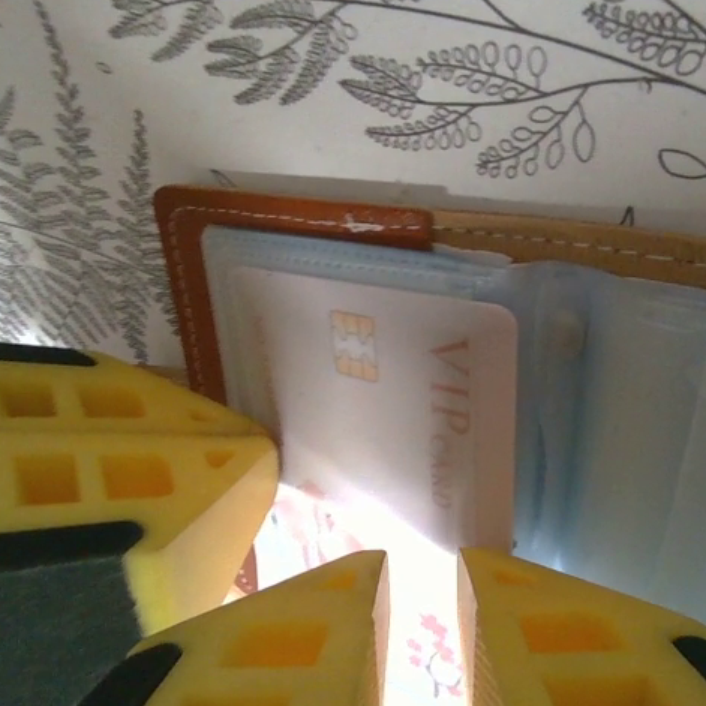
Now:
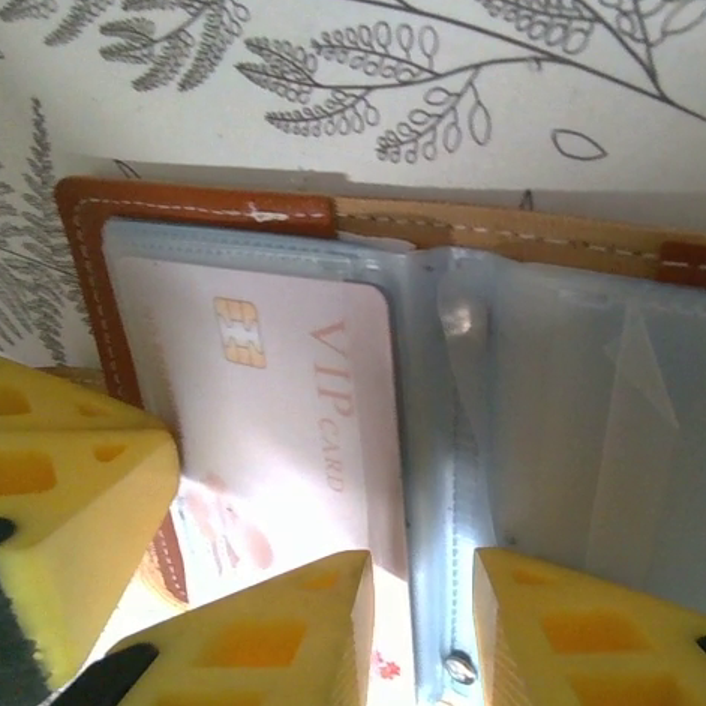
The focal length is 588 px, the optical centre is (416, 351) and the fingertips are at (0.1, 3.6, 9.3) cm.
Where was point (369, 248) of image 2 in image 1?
[469, 262]
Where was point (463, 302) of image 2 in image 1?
[559, 316]
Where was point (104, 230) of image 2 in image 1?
[203, 237]
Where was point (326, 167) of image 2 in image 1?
[424, 180]
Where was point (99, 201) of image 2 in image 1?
[195, 209]
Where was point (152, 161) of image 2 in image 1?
[248, 170]
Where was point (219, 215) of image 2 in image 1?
[315, 225]
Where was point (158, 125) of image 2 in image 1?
[257, 136]
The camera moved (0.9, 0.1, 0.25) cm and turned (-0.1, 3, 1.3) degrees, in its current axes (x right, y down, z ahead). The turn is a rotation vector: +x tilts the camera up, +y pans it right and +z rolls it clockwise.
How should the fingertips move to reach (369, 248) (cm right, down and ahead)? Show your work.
In image 1: (469, 262)
Lens distortion: small
Without the rotation = (469, 262) rotated by (0.1, -3, -1.3) degrees = (436, 260)
Disparity in x = 436 − 369 = 67 px
Pixels from centre = 436 − 416 = 20 px
Depth = (focal length × move right − pixels from centre × move ahead) / disparity = (588 × 0.9 − 20 × 0.25) / 67 = (529.2 − 5) / 67 = 524.2 / 67 = 7.8 cm
Right of the camera = (x − centre x) × depth / focal length = (369 − 416) × 7.8 / 588 = -0.6 cm
Down from the camera = (y − centre y) × depth / focal length = (248 − 351) × 7.8 / 588 = -1.4 cm
Offset = (right, down, depth) − fingertips = (-0.6, -1.4, 7.8) − (0.1, 3.6, 9.3) = (-0.7, -5.0, -1.5) cm
Between the fingers? no
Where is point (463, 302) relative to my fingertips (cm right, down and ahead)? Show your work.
In image 1: (559, 316)
Lens distortion: small
Without the rotation = (559, 316) rotated by (0.1, -3, -1.3) degrees = (526, 313)
Disparity in x = 526 − 463 = 63 px
Pixels from centre = 526 − 416 = 110 px
Depth = (focal length × move right − pixels from centre × move ahead) / disparity = (588 × 0.9 − 110 × 0.25) / 63 = (529.2 − 27.5) / 63 = 501.7 / 63 = 8.0 cm
Right of the camera = (x − centre x) × depth / focal length = (463 − 416) × 8.0 / 588 = 0.6 cm
Down from the camera = (y − centre y) × depth / focal length = (302 − 351) × 8.0 / 588 = -0.7 cm
Offset = (right, down, depth) − fingertips = (0.6, -0.7, 8.0) − (0.1, 3.6, 9.3) = (0.5, -4.3, -1.3) cm
Between the fingers? no
